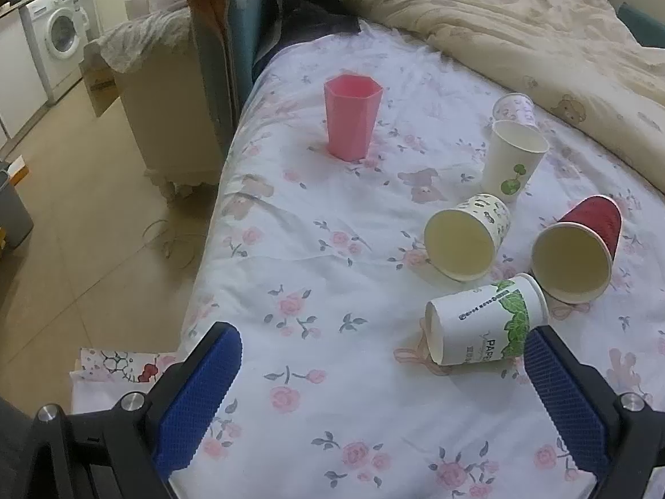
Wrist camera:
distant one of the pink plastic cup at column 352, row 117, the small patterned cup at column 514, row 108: The small patterned cup
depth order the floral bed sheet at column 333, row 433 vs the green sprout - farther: The green sprout
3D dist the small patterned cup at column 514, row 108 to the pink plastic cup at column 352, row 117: 25.3 cm
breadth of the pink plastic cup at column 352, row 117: 5.8 cm
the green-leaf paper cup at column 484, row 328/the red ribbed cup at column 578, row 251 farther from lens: The red ribbed cup
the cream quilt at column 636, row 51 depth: 73.3 cm
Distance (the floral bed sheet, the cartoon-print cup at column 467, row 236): 18.9 cm
